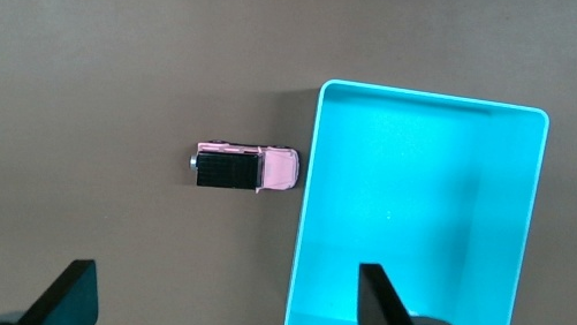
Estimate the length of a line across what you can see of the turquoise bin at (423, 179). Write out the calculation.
Physical size ≈ 25.1 cm
Opposite edges: (301, 220), (521, 255)
Size in the image = √((521 − 301)² + (255 − 220)²) = 223 px
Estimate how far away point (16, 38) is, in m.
0.57
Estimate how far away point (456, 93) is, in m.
0.56
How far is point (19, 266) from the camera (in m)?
0.59
